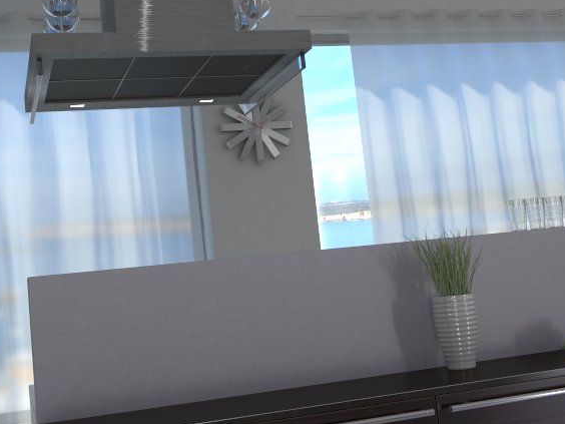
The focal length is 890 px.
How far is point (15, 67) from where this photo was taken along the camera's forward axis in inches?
223

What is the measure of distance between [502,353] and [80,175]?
335cm

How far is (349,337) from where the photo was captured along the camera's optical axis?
3058mm

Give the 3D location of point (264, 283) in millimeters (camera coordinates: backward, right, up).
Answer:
(-2988, -59, -237)

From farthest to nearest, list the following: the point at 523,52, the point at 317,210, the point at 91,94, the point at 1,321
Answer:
the point at 523,52 → the point at 317,210 → the point at 1,321 → the point at 91,94

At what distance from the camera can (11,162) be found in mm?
5635

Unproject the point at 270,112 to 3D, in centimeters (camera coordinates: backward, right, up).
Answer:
(-606, -8, 68)

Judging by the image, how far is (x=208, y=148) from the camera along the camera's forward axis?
19.5 ft

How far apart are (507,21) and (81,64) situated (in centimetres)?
453

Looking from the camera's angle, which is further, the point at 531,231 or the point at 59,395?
the point at 531,231

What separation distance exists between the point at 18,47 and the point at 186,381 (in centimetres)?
352

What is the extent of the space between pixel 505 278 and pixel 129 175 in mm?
3173

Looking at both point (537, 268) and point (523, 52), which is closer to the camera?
point (537, 268)

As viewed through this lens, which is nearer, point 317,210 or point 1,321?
point 1,321

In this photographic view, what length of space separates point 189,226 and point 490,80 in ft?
8.58

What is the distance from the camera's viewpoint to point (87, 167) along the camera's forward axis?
18.8ft

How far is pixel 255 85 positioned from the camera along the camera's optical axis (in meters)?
3.71

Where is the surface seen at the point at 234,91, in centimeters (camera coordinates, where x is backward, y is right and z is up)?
(-383, -21, 52)

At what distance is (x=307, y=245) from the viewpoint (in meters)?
6.09

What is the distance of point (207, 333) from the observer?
2.91 metres

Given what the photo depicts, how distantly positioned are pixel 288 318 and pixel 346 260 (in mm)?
290

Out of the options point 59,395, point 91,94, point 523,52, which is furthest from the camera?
point 523,52

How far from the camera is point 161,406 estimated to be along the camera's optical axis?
2.84 metres
